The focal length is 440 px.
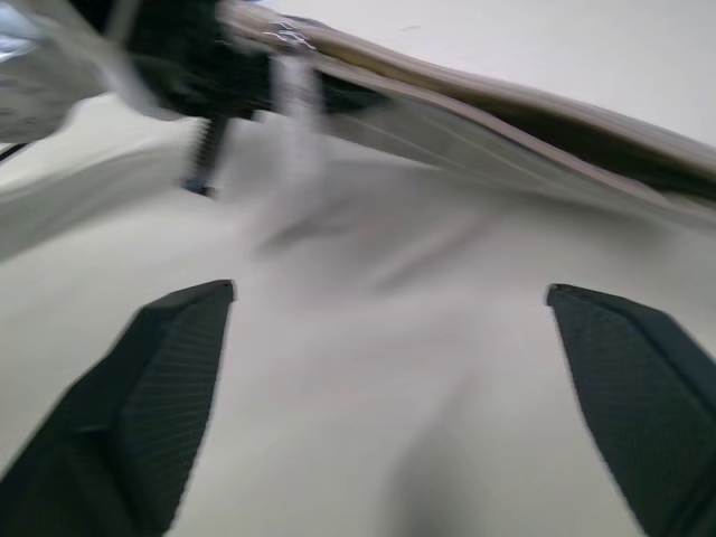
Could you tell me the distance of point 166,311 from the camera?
7.4cm

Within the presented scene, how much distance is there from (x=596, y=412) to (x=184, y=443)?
74mm

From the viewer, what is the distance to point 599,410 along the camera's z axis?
0.082 m

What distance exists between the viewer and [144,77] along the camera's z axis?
166 millimetres

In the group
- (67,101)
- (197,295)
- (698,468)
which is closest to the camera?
(698,468)

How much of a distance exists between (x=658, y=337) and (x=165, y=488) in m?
0.080

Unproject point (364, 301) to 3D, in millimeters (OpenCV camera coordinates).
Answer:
(5, 14, 193)

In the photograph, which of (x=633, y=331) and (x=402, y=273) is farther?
(x=402, y=273)

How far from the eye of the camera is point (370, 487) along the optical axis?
13.5 centimetres

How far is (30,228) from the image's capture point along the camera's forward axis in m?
0.284

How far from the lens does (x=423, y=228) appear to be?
222 mm

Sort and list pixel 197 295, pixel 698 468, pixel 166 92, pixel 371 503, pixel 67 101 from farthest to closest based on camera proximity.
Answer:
pixel 67 101
pixel 166 92
pixel 371 503
pixel 197 295
pixel 698 468

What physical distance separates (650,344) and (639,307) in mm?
12

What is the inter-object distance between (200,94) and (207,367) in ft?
0.430

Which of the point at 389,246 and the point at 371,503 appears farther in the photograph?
the point at 389,246

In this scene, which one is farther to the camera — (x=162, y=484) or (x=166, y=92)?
(x=166, y=92)

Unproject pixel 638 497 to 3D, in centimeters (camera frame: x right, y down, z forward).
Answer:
(4.6, 3.7, 7.0)

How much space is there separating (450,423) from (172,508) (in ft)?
0.318

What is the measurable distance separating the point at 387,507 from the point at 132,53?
0.174m

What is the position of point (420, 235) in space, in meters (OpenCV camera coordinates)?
(0.033, -0.016, 0.219)

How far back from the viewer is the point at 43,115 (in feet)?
0.781

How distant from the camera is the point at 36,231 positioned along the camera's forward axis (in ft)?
0.926

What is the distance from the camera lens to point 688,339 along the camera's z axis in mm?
69
